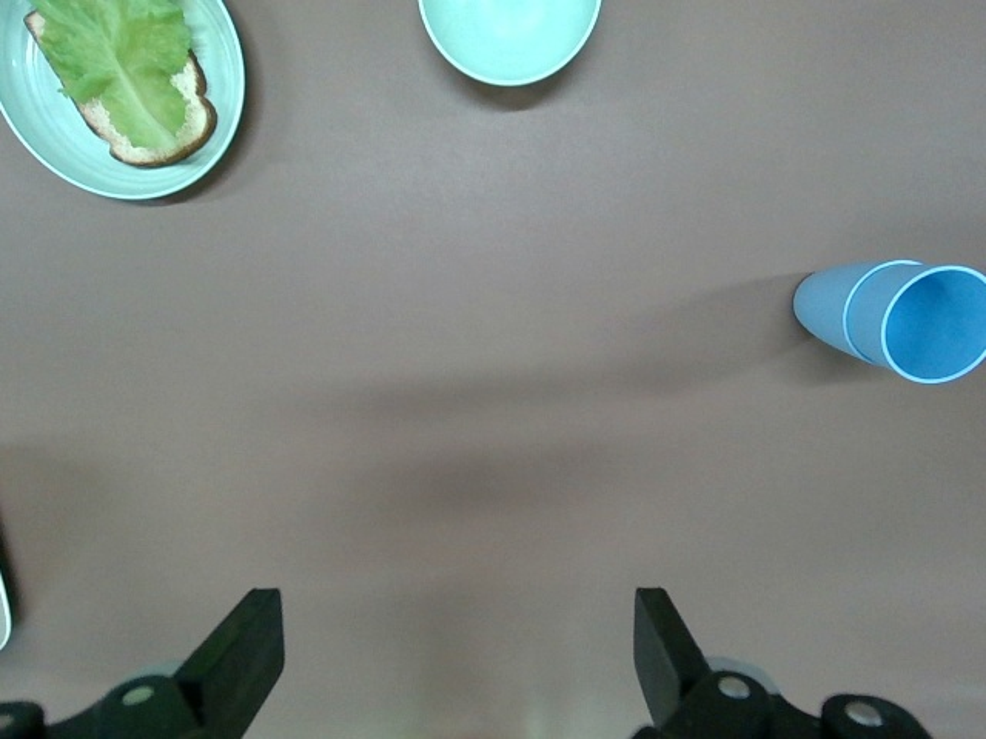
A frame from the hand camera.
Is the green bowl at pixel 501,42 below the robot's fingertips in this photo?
no
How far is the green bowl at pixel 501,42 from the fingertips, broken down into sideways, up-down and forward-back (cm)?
1.3 centimeters to the right; 29.7 centimeters up; 33.0 centimeters forward
